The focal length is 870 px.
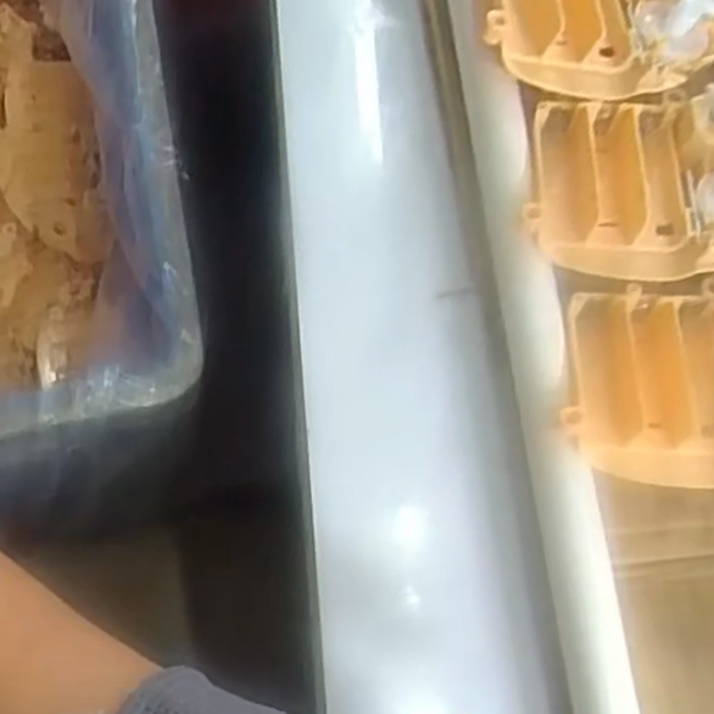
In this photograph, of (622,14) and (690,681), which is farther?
(622,14)

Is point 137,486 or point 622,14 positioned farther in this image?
point 137,486

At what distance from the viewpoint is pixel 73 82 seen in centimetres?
64.2

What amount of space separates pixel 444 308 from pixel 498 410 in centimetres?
4.5

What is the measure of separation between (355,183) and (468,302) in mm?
68

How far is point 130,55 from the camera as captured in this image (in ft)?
1.466

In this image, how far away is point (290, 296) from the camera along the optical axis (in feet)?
1.200

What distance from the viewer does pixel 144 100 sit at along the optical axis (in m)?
0.448

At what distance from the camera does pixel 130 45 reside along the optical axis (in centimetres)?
44.7

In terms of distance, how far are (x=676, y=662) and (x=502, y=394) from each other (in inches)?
4.43

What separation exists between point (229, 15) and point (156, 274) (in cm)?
40.9

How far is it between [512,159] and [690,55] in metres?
0.076

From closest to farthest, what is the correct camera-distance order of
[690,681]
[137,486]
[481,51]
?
[690,681], [481,51], [137,486]

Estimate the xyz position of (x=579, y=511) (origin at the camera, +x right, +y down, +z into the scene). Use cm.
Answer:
(7.4, 5.5, 31.0)

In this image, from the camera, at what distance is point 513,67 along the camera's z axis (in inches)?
13.81

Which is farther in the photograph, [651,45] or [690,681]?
[651,45]

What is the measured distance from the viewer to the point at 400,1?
15.50 inches

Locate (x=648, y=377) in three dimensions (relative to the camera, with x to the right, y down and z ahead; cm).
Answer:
(9.8, 1.0, 32.5)

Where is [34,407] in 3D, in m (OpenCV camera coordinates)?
(-0.145, 0.023, 0.373)

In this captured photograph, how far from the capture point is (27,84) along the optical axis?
0.640 metres

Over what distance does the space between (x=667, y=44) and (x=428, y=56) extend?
0.085 meters

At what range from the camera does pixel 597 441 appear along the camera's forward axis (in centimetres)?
31.2

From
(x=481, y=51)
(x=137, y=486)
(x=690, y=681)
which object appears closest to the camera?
(x=690, y=681)
